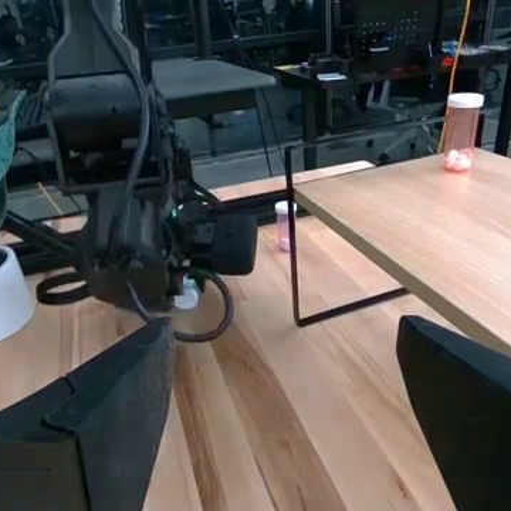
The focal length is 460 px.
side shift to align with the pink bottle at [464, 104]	16.3 centimetres to the right
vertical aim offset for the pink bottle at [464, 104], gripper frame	3.9 centimetres up
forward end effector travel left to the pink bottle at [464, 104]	29.6 centimetres
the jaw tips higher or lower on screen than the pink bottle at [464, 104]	lower
